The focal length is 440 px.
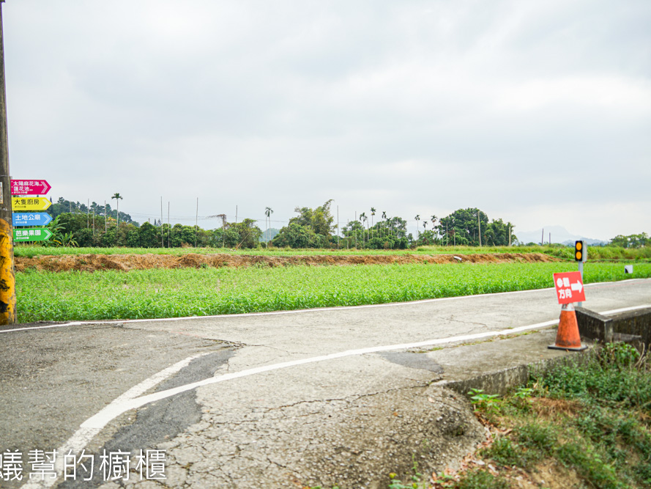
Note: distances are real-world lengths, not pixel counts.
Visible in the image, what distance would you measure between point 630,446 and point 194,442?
3.98 metres

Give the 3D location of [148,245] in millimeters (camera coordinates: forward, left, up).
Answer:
(40668, 16662, -144)

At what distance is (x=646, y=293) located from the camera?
1279cm

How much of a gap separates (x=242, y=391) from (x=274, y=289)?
738 centimetres

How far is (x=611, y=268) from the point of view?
2194 centimetres

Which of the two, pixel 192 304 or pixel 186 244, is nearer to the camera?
pixel 192 304

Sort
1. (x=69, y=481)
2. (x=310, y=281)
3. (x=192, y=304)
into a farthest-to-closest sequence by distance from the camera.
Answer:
(x=310, y=281) > (x=192, y=304) > (x=69, y=481)

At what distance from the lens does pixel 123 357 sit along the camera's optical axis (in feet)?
16.2

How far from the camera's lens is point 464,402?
3887mm

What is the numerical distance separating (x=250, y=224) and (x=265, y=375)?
49107 mm

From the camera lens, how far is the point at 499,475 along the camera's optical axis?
3.06 m

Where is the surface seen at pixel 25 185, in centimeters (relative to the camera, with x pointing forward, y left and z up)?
(795, 554, 108)

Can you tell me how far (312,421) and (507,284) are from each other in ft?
38.0

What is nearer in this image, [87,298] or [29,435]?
[29,435]

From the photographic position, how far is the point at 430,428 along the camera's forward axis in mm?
3332

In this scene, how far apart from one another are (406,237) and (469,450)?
6151 centimetres

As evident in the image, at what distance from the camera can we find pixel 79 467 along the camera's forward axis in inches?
102

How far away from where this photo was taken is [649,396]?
4782mm

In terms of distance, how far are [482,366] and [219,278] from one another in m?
12.8

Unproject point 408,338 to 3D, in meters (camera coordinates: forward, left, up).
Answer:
(6.03, -1.14, -1.30)

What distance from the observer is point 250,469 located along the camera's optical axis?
2626 mm

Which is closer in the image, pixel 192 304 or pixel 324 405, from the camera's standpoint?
pixel 324 405

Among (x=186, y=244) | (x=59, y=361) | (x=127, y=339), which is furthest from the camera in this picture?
(x=186, y=244)
